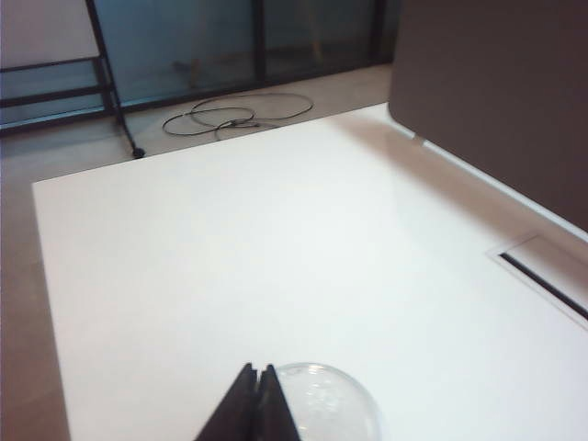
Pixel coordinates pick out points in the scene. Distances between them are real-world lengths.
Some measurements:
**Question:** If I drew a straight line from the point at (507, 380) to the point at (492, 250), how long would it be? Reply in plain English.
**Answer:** The Euclidean distance from the point at (507, 380) to the point at (492, 250) measures 0.217 m.

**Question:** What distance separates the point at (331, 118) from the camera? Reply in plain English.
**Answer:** The depth at the point at (331, 118) is 0.963 m.

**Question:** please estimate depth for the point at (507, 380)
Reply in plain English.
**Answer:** From the look of it, the point at (507, 380) is 0.443 m from the camera.

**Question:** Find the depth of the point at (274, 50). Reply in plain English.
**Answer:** The point at (274, 50) is at a depth of 2.986 m.

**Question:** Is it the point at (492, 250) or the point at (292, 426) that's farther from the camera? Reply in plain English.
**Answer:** For the point at (492, 250) versus the point at (292, 426), the deeper object is the point at (492, 250).

